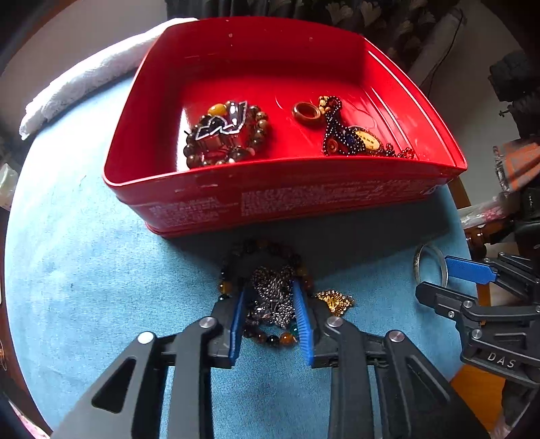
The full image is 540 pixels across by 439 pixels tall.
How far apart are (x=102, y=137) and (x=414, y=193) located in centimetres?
29.3

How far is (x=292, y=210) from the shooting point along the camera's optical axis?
0.121m

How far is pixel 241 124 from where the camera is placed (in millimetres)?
130

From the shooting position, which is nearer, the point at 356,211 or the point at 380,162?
the point at 380,162

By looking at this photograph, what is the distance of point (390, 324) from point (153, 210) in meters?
0.173

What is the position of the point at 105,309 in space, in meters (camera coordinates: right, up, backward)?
(-0.114, -0.056, -0.103)

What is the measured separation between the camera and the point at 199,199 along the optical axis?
8.6 centimetres

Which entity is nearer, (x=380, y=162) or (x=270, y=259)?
(x=380, y=162)

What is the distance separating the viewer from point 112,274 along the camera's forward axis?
4.39 inches

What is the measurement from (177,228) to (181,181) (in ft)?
0.158

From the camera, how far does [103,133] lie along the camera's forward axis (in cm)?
14.3

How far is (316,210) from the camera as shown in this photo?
0.129m

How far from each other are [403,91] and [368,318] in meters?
0.231

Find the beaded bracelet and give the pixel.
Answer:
[267, 257]

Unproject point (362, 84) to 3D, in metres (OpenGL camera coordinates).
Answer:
(0.129, 0.200, -0.212)

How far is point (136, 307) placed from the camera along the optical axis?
0.109 m

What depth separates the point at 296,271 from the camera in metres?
0.128
